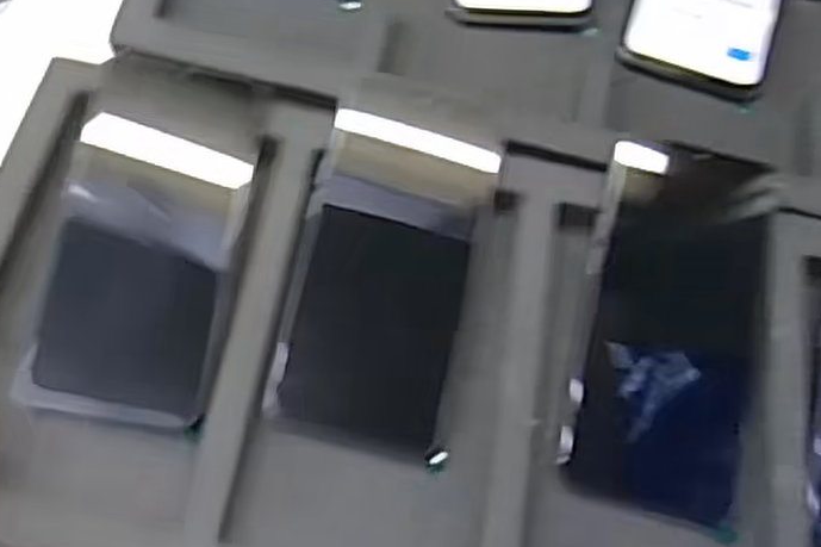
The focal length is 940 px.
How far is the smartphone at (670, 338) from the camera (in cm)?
41.3
